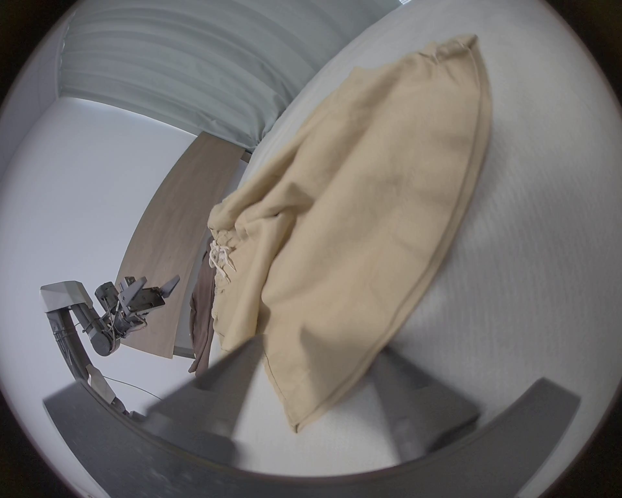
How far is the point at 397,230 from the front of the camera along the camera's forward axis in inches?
2.85

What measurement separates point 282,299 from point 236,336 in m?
0.07

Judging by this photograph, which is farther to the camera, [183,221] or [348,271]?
[183,221]

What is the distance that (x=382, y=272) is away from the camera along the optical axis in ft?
0.24

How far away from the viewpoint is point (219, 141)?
1063 mm

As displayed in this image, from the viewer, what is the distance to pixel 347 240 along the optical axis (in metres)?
0.09

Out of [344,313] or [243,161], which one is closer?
[344,313]

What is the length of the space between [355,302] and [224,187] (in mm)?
1209

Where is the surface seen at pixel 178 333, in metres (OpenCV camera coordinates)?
(-0.675, 0.423, 0.661)

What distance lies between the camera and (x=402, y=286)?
65 mm

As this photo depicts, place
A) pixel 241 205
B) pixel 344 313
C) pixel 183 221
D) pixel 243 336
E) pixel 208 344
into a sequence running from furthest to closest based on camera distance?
pixel 183 221
pixel 208 344
pixel 241 205
pixel 243 336
pixel 344 313

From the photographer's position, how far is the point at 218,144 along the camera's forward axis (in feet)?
3.46

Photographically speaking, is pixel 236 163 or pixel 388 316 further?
pixel 236 163

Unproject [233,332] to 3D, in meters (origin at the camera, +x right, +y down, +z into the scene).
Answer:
(-0.075, 0.080, 0.145)

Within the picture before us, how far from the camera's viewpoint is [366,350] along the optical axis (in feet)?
0.23

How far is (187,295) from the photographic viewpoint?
0.74 metres

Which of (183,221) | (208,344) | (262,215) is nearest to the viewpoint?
(262,215)

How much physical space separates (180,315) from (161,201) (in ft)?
2.15

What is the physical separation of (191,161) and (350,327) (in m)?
1.34

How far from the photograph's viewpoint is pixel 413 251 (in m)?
0.06

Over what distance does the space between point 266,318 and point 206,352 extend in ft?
1.11

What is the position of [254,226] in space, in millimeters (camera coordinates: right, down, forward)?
(-66, -27, 190)
